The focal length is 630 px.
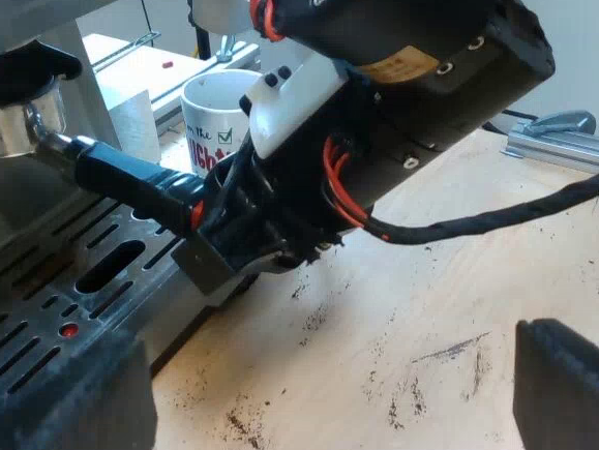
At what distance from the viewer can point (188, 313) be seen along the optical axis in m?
0.415

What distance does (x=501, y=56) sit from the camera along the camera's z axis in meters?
0.212

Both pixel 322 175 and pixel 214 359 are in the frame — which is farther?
pixel 214 359

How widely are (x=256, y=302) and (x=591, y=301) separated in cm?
24.9

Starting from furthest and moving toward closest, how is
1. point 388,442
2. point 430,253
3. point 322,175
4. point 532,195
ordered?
point 532,195
point 430,253
point 388,442
point 322,175

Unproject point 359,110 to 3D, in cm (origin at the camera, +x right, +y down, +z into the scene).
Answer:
(2.4, -4.5, 24.8)

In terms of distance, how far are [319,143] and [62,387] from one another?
186 mm

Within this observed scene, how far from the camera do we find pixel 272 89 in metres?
0.275

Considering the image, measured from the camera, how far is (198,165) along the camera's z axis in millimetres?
557

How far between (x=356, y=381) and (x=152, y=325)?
0.135m

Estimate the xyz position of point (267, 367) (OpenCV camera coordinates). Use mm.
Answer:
(-21, 95, 419)

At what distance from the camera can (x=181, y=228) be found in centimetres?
31.2

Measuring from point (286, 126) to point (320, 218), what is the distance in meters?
0.048

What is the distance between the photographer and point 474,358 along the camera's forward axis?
42.2 centimetres

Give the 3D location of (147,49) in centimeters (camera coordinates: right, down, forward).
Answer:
(-20.2, -23.5, 85.2)

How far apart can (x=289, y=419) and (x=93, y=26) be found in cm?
133.4

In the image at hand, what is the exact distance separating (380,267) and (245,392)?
0.508 feet

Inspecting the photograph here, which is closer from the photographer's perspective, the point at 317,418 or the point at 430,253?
the point at 317,418

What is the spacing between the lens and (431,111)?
0.771 ft

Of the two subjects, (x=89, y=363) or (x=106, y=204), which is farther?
(x=106, y=204)

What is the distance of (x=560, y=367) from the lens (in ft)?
0.325

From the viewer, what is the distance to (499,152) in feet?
2.074

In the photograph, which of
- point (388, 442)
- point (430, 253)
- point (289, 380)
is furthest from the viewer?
point (430, 253)
